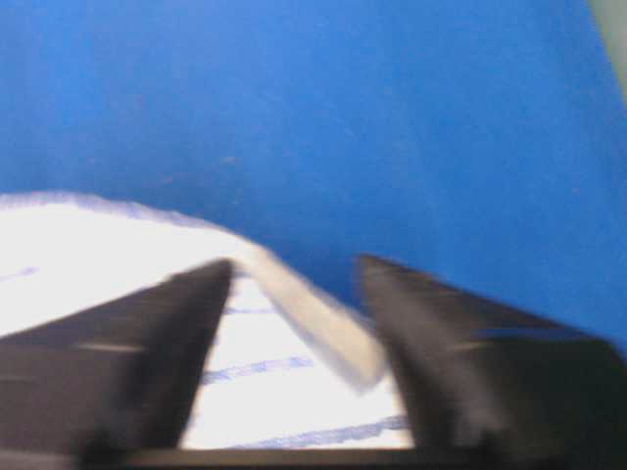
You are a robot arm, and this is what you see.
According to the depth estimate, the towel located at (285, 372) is 0.23 m from the camera.
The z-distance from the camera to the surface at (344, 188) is 0.25 m.
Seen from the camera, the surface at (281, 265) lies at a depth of 0.24 m.
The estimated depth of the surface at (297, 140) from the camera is 0.25 m.
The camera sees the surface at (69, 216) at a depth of 0.23 m.
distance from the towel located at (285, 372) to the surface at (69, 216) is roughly 0.10 m
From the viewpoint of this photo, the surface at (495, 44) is 0.27 m away.
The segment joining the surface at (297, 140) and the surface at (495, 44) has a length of 0.10 m.
